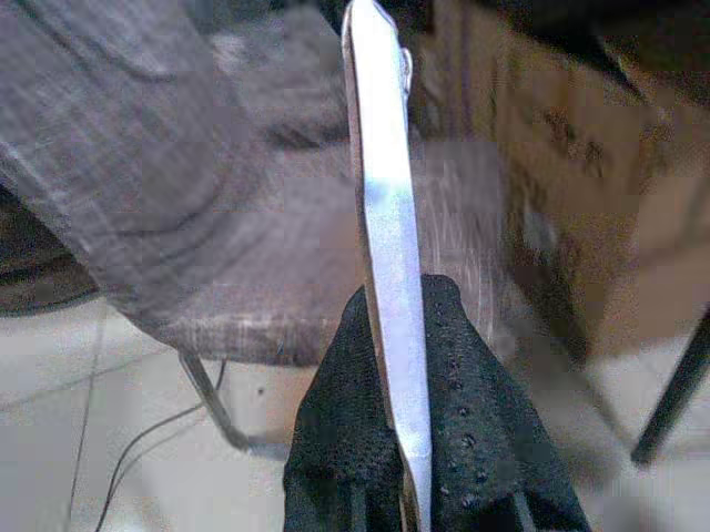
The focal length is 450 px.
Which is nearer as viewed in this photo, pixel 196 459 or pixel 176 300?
pixel 176 300

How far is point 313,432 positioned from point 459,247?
499mm

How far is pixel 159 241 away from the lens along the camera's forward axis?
53.0cm

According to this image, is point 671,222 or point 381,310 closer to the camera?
point 381,310

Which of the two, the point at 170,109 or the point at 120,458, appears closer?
the point at 170,109

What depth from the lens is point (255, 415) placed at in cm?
89.0

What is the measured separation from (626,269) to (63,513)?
3.312ft

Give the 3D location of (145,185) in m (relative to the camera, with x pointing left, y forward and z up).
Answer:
(0.246, 0.522, 0.092)

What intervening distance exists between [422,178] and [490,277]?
0.203 metres

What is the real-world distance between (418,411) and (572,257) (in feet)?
2.498

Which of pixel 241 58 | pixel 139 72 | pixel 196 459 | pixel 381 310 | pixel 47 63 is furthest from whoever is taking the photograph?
pixel 241 58

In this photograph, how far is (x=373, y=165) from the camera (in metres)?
0.061

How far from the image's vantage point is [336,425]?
61 mm

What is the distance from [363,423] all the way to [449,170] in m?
0.625

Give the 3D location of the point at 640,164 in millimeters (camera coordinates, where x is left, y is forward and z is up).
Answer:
(-338, 539, 121)

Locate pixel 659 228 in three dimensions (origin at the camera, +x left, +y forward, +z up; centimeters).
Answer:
(-38.7, 57.8, 4.7)

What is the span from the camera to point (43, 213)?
0.446m

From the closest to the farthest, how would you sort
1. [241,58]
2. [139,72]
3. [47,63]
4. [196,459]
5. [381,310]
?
[381,310] < [47,63] < [139,72] < [196,459] < [241,58]

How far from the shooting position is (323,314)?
1.650 ft

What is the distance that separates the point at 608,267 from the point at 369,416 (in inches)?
27.40

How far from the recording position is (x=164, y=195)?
21.43 inches

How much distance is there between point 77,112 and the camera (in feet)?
1.527

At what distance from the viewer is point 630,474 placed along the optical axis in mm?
738
